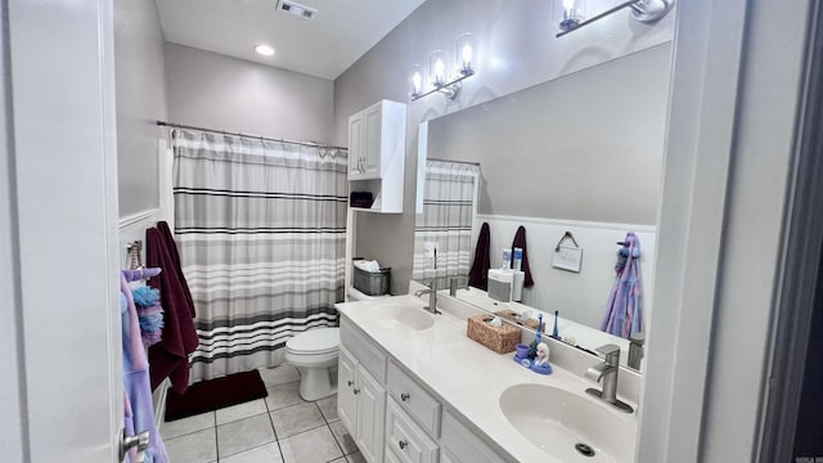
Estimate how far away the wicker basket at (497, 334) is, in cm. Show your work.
Endpoints: (467, 318), (520, 343)
True size: about 25.5 cm
Apparent size = sqrt((520 - 467)^2 + (343 - 318)^2) = 59 px
Focal length: about 340 px
Depth = focal length * true size / apparent size = 340 * 25.5 / 59 = 146.9 cm
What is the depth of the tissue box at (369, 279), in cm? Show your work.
Endpoints: (352, 281), (390, 281)
True size: about 28.6 cm
Apparent size = 390 - 352 = 38 px
Depth = focal length * true size / apparent size = 340 * 28.6 / 38 = 255.9 cm
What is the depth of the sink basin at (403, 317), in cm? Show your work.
Endpoints: (373, 310), (434, 318)
True size: about 36.2 cm
Apparent size = sqrt((434 - 373)^2 + (318 - 310)^2) = 62 px
Depth = focal length * true size / apparent size = 340 * 36.2 / 62 = 198.5 cm
